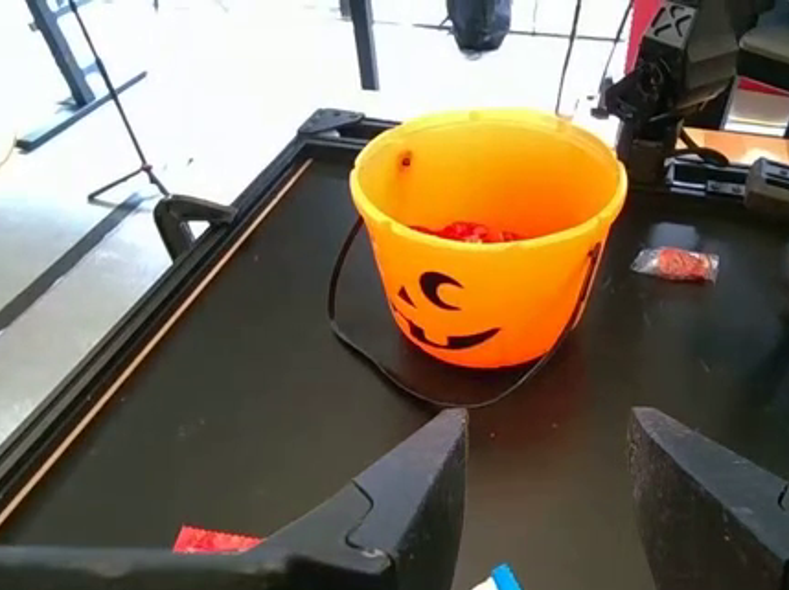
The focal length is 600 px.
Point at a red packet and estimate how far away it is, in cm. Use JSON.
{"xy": [201, 535], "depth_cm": 34.3}
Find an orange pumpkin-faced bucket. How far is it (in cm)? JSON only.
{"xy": [508, 171], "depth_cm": 46.5}
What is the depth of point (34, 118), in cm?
250.0
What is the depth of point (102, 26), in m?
3.205
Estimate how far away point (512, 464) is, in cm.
39.0
